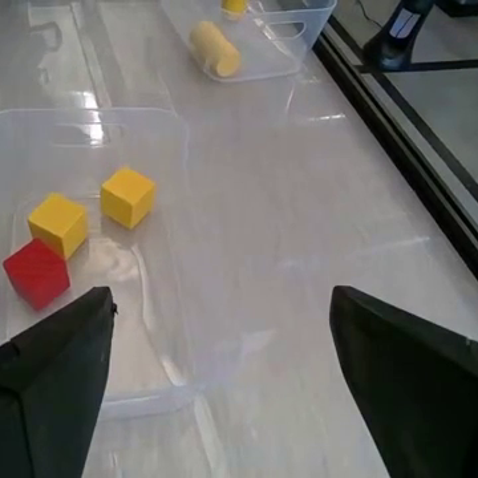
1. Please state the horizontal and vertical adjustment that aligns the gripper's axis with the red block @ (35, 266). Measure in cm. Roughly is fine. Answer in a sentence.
Aligning the claw with the red block @ (35, 266) in the end effector's frame takes 10cm to the left and 6cm down.
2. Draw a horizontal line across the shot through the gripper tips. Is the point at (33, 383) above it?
No.
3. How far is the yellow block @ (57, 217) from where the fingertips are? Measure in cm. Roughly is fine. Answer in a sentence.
The separation between the fingertips and the yellow block @ (57, 217) measures 22cm.
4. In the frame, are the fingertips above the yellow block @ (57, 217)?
No.
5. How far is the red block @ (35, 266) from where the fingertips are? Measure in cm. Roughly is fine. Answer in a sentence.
The separation between the fingertips and the red block @ (35, 266) measures 20cm.
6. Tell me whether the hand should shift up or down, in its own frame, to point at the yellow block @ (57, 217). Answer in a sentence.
For pointing at the yellow block @ (57, 217), the required vertical shift in the gripper's frame is down.
